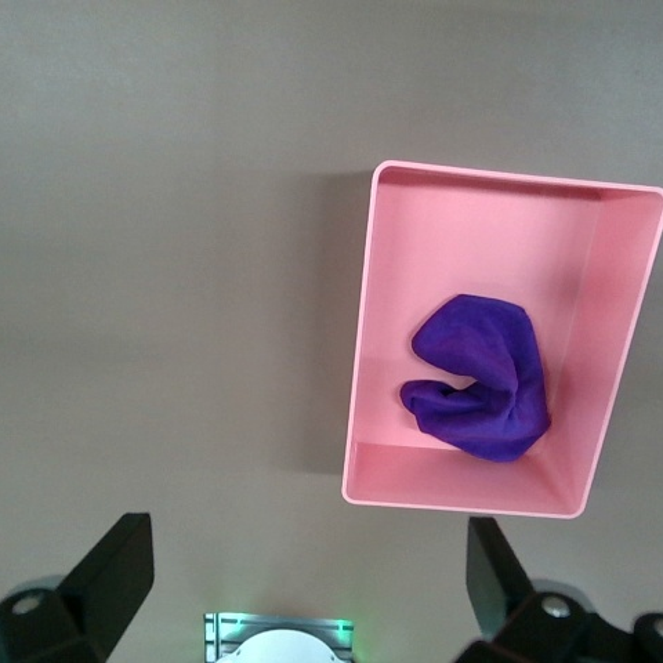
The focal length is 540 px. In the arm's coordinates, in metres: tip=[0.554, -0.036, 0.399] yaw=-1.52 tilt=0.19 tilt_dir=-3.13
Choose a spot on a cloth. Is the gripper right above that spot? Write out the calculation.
Cloth: at (475, 337)
Spot straight below the gripper: (339, 273)
Gap right in the image ≈ 0.139 m
Gap up in the image ≈ -0.065 m
Image right, in the arm's axes = (cos(yaw), sin(yaw)) = (cos(-1.52), sin(-1.52)) = (0.051, -0.999)
Image up, in the arm's axes = (-sin(yaw), cos(yaw)) = (0.999, 0.051)
Move = gap right × image right + gap up × image up = 0.139 × (0.051, -0.999) + (-0.065) × (0.999, 0.051) = (-0.058, -0.142) m
New position = tip + move = (0.554, -0.036) + (-0.058, -0.142) = (0.496, -0.178) m
Length of the move = √((-0.058)² + (-0.142)²) = 0.153 m
Lined up (within 0.02 m)? 0.153 ≥ 0.02, so no
